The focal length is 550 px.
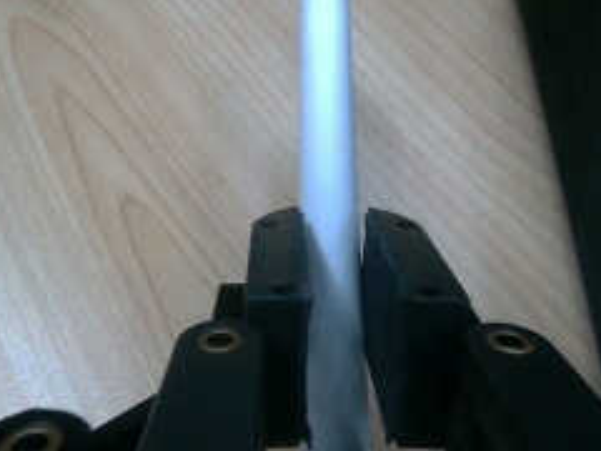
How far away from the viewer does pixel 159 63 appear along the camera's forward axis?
18.4 centimetres

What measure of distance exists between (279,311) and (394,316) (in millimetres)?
17

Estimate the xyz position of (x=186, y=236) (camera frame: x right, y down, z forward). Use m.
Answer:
(-0.033, 0.003, 0.154)

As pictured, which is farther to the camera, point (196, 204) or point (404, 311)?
point (196, 204)

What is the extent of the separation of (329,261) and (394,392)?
2.9 centimetres

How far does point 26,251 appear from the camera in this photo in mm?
148

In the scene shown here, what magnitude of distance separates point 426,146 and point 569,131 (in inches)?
1.60

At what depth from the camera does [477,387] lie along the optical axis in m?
0.069

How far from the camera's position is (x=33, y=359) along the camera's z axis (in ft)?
0.441

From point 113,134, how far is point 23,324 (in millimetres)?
64

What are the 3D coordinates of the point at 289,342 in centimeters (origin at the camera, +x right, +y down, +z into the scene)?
(-0.2, 1.7, 7.8)

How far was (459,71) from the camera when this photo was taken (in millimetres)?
191

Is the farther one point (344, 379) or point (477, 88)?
point (477, 88)

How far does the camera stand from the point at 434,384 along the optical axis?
7.8 cm

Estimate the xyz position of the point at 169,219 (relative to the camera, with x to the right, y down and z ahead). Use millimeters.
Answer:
(-38, -2, 156)

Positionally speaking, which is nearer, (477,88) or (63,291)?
(63,291)

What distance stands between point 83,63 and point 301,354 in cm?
14.7

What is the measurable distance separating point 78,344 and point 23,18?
0.410ft

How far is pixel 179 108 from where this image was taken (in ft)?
0.575

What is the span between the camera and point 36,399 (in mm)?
130

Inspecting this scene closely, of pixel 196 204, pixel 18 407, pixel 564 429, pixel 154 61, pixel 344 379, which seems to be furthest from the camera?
pixel 154 61

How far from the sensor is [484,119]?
0.181 metres

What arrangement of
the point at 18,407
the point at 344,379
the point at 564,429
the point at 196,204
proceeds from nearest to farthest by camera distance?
the point at 564,429 < the point at 344,379 < the point at 18,407 < the point at 196,204
